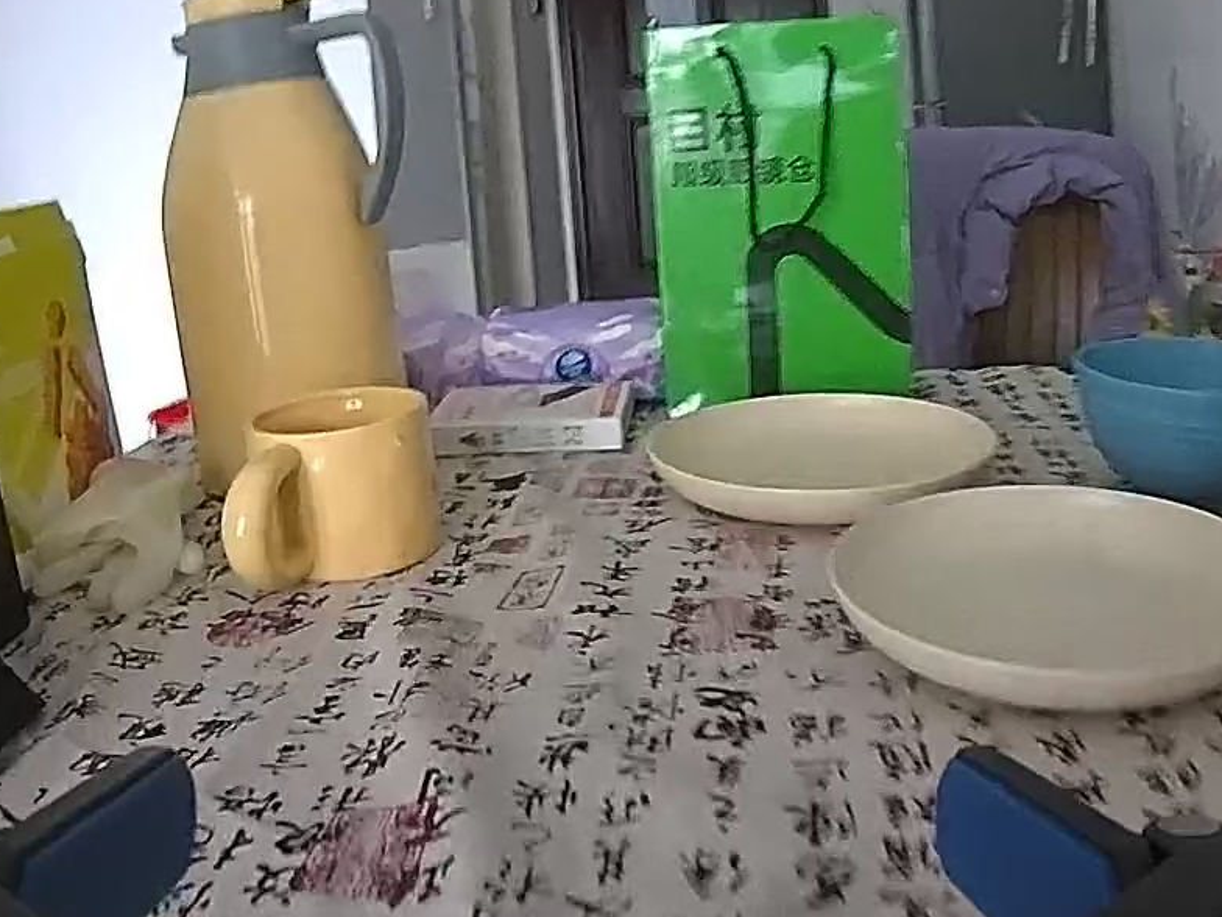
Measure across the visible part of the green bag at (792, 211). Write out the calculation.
Physical span ~ 16.9 cm
Endpoints: (655, 221), (907, 204)
Span in pixels = sqrt((907 - 655)**2 + (221 - 204)**2) = 253 px
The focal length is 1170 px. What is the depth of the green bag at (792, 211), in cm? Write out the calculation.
Depth = focal length * physical span / span in pixels = 1170 * 16.9 / 253 = 78.2 cm
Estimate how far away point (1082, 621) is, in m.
0.45
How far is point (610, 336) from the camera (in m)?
0.83
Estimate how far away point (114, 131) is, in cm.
301.5
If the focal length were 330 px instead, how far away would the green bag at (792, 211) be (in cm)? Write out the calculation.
Depth = focal length * physical span / span in pixels = 330 * 16.9 / 253 = 22.0 cm
